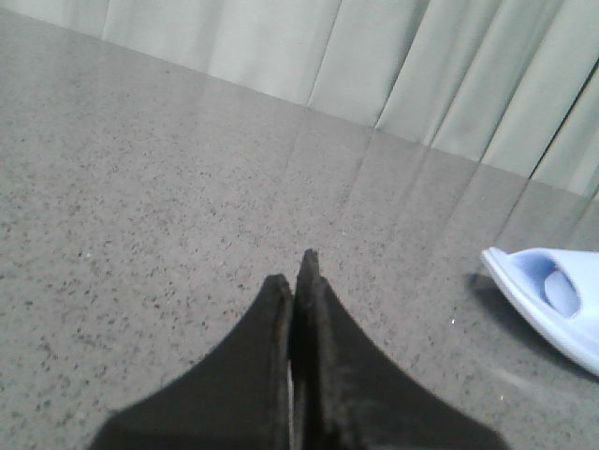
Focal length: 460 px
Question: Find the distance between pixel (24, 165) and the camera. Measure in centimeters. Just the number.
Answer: 30.6

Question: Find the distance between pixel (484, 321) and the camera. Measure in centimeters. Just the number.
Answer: 31.6

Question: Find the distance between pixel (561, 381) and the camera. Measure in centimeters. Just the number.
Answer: 28.1

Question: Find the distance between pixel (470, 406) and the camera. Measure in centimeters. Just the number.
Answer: 23.5

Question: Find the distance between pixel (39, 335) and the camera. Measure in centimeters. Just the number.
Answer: 19.0

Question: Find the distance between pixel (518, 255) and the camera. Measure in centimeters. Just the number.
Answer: 35.9

